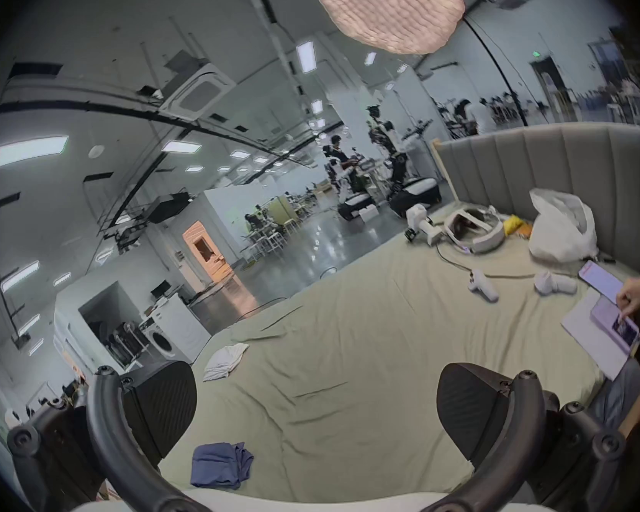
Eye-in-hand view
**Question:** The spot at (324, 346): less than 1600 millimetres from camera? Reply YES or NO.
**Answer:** YES

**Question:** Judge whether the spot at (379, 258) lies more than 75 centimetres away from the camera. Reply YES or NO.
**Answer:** YES

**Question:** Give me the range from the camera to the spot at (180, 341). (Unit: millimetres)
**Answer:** 2318 millimetres

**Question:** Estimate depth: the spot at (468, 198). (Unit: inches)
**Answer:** 38 inches

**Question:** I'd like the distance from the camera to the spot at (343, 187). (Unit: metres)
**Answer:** 4.15 metres

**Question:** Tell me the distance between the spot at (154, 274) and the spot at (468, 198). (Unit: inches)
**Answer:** 354 inches

